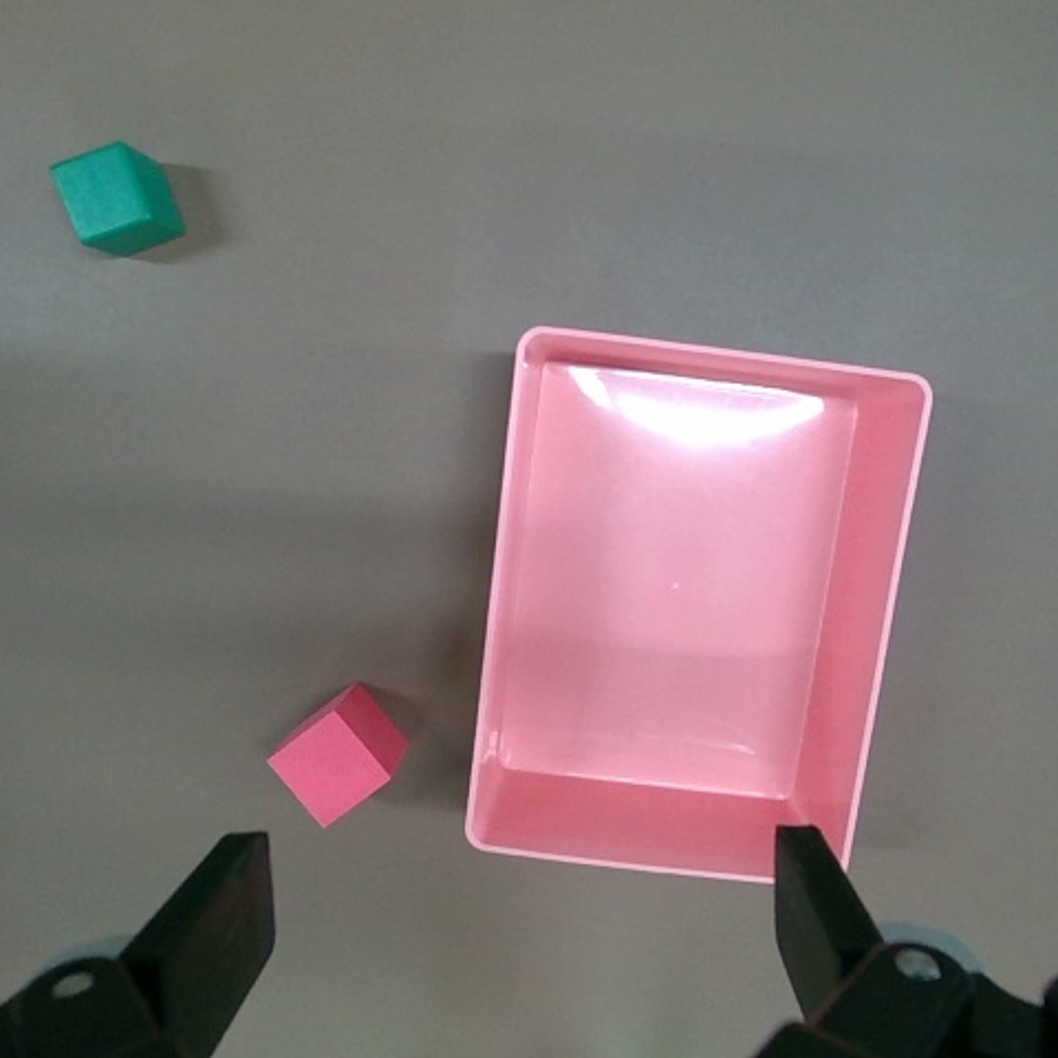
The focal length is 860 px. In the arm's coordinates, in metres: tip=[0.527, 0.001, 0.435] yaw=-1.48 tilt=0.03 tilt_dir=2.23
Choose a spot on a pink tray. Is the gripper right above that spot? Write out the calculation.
Pink tray: pixel (704, 523)
Going straight down, the gripper lands at: (573, 535)
Offset right in the picture ≈ 0.092 m
Offset up in the picture ≈ 0.008 m
Picture right, in the arm's axes = (cos(yaw), sin(yaw)) = (cos(-1.48), sin(-1.48)) = (0.091, -0.996)
Picture up, in the arm's axes = (-sin(yaw), cos(yaw)) = (0.996, 0.091)
Move = offset right × picture right + offset up × picture up = 0.092 × (0.091, -0.996) + 0.008 × (0.996, 0.091) = (0.016, -0.091) m
New position = tip + move = (0.527, 0.001) + (0.016, -0.091) = (0.543, -0.090) m
Distance to move = √(0.016² + (-0.091)²) = 0.092 m
Lined up (within 0.02 m)? 0.092 ≥ 0.02, so no
